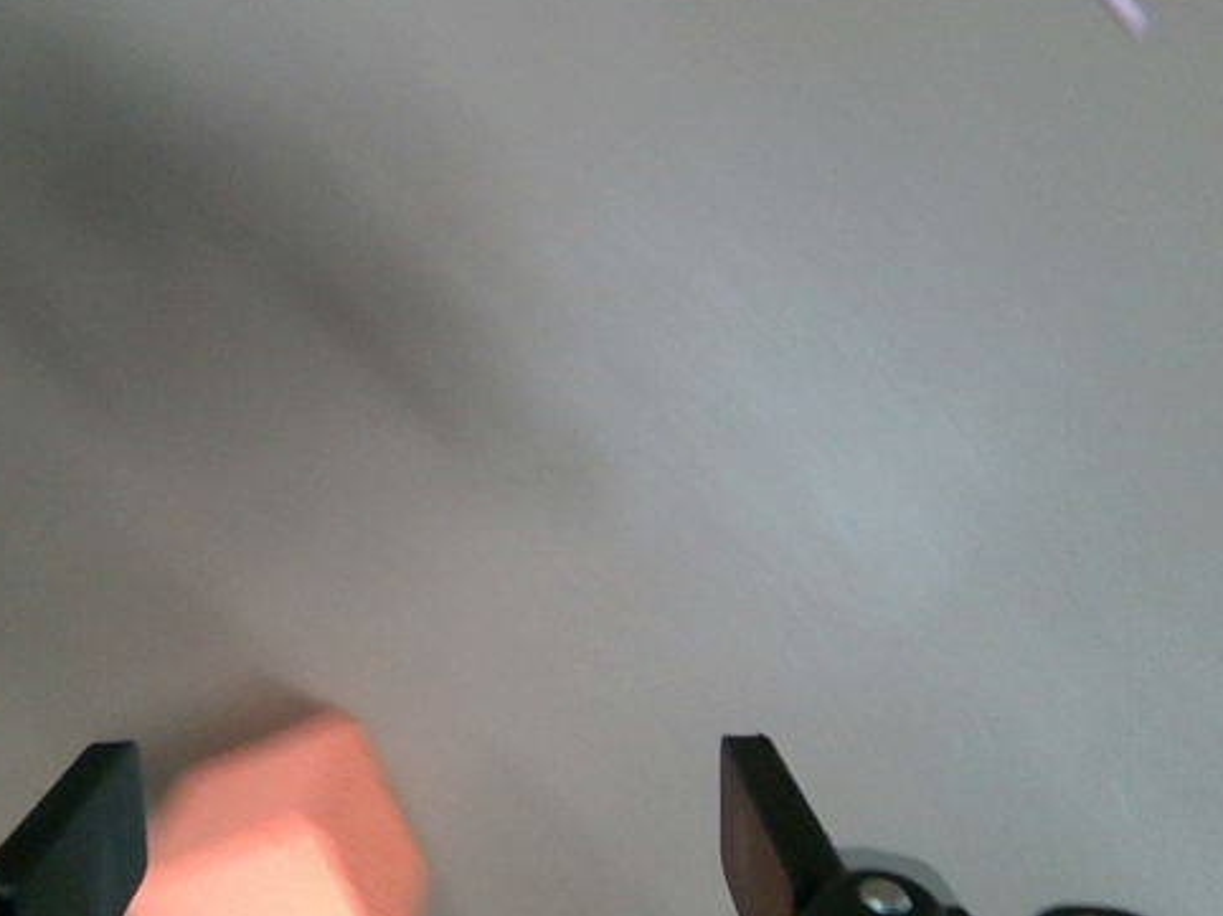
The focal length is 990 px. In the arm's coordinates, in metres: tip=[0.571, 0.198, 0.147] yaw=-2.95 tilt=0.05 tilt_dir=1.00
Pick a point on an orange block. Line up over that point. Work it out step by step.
Orange block: at (285, 863)
Spot straight below the gripper: (476, 508)
Offset right in the picture ≈ -0.050 m
Offset up in the picture ≈ -0.086 m
Picture right, in the arm's axes = (cos(yaw), sin(yaw)) = (cos(-2.95), sin(-2.95)) = (-0.982, -0.190)
Picture up, in the arm's axes = (-sin(yaw), cos(yaw)) = (0.190, -0.982)
Move = offset right · picture right + offset up · picture up = -0.050 · (-0.982, -0.190) + (-0.086) · (0.190, -0.982) = (0.033, 0.094) m
Target = tip + move = (0.571, 0.198) + (0.033, 0.094) = (0.604, 0.292) m
Length of the move = √(0.033² + 0.094²) = 0.100 m
Lined up before the move (within 0.02 m)? 0.100 ≥ 0.02, so no
